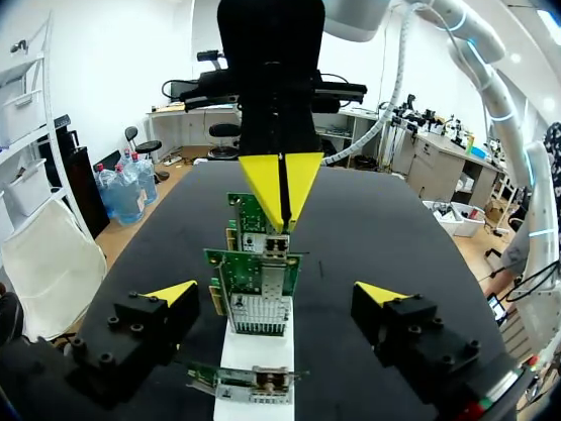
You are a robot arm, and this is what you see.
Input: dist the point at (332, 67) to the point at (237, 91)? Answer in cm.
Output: 295.1 cm
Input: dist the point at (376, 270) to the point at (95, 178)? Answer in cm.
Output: 204.0 cm
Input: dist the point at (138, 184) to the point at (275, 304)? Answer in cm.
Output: 179.6 cm
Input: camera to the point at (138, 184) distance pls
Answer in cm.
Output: 148.6 cm
